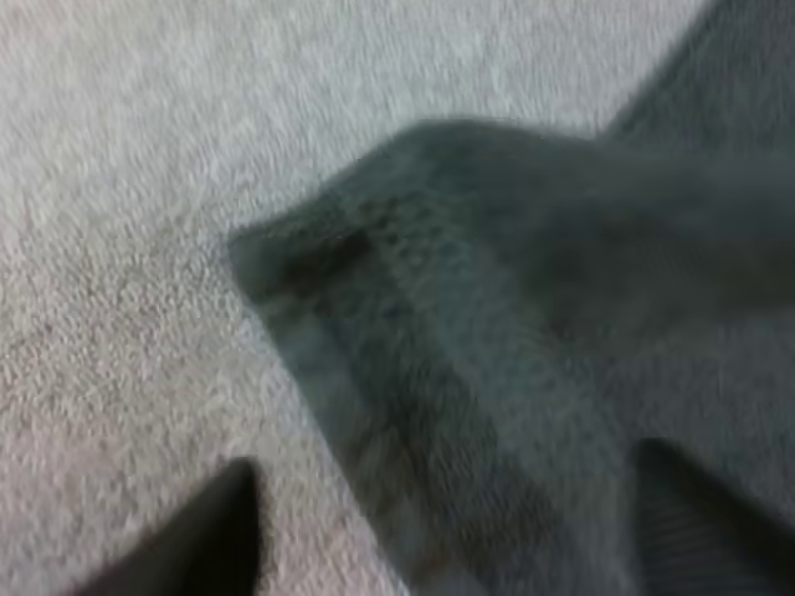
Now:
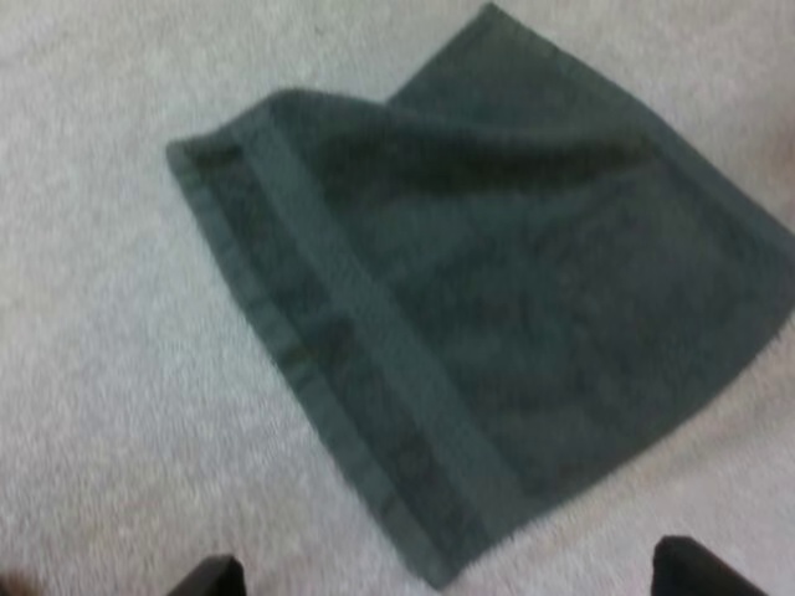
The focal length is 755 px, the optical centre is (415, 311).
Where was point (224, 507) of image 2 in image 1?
out of view
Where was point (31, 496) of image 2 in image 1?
out of view
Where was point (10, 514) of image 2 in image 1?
out of view
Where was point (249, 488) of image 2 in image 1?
out of view
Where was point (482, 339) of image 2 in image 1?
out of view
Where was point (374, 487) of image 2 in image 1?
out of view
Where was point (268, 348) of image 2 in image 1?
out of view
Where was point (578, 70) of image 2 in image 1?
out of view
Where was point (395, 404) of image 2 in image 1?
out of view
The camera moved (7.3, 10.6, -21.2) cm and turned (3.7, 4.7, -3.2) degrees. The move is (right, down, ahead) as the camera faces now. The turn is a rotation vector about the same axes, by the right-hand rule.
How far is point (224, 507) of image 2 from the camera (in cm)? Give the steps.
Match in image 1: out of view, so can't triangulate
Depth by eye ~ 36.5 cm
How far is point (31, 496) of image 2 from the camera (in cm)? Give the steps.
Match in image 1: out of view, so can't triangulate
Depth by eye ~ 35.5 cm
